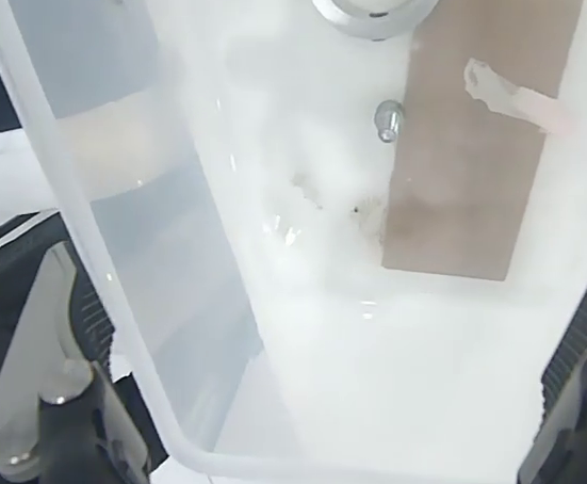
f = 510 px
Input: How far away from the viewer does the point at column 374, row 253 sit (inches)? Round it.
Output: roughly 10 inches
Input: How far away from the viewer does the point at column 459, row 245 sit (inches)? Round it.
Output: roughly 10 inches
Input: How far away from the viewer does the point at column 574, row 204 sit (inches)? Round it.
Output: roughly 9 inches
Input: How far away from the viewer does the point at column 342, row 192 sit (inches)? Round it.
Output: roughly 9 inches
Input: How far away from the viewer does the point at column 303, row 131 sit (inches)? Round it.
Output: roughly 9 inches
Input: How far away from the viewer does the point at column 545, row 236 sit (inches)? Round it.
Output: roughly 9 inches
